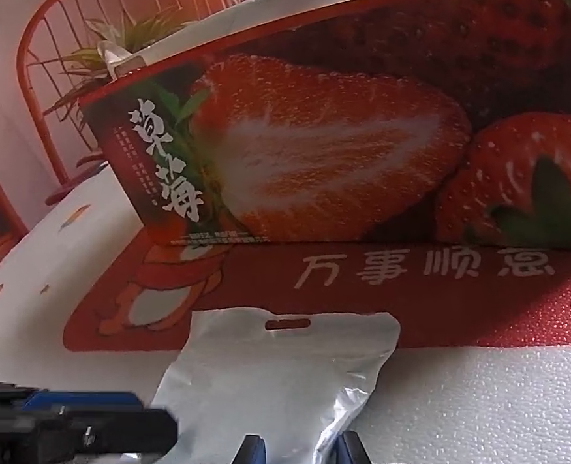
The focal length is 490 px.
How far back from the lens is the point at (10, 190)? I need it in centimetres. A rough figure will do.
about 88 centimeters

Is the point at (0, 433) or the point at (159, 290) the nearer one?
the point at (0, 433)

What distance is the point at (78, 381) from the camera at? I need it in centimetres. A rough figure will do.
about 27 centimeters

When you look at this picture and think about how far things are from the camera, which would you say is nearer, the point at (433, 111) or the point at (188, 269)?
the point at (433, 111)

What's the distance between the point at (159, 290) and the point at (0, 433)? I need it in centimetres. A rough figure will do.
about 21 centimeters

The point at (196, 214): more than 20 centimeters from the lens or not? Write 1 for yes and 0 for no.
1

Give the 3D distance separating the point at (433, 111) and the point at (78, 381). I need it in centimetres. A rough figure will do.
about 24 centimeters

